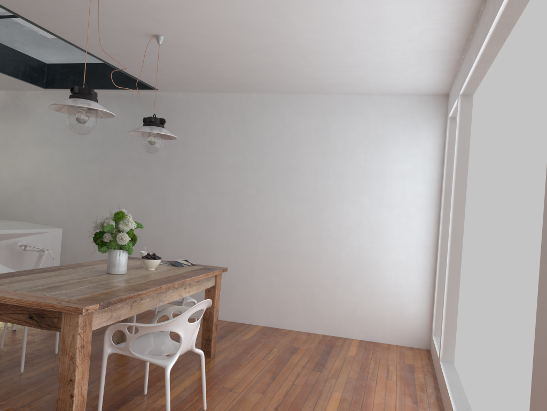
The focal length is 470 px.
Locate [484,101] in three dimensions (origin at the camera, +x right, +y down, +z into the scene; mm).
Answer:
(2634, -1299, 5921)

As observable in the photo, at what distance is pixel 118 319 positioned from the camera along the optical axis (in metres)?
2.56

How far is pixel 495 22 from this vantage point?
2.35m

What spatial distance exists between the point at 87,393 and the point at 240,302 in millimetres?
2300

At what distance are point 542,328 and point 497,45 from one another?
1.94 m

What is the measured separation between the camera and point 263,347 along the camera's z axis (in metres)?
4.29

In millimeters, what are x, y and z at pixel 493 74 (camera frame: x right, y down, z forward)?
(2707, -1611, 5819)

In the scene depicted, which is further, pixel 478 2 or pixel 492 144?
pixel 492 144

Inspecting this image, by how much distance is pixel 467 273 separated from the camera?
19.3ft

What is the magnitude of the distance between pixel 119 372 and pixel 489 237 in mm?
4546

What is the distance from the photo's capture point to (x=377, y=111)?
190 inches

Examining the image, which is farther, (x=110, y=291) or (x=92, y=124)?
(x=92, y=124)

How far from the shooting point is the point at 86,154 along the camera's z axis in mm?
5708

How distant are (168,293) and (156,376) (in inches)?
28.4

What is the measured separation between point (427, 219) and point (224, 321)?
2.39 meters

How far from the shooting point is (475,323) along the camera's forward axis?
5.65m

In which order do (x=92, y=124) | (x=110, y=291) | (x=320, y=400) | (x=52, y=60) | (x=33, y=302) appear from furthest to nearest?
(x=52, y=60) → (x=320, y=400) → (x=92, y=124) → (x=110, y=291) → (x=33, y=302)

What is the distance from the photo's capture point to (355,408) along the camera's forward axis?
309 centimetres

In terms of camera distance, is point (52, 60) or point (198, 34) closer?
point (198, 34)

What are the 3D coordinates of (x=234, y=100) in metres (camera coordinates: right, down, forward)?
(-0.43, -1.16, 5.24)

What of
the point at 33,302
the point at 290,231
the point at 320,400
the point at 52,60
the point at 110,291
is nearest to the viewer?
the point at 33,302

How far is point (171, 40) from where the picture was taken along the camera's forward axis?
12.1 ft

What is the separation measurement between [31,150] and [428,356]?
516 centimetres
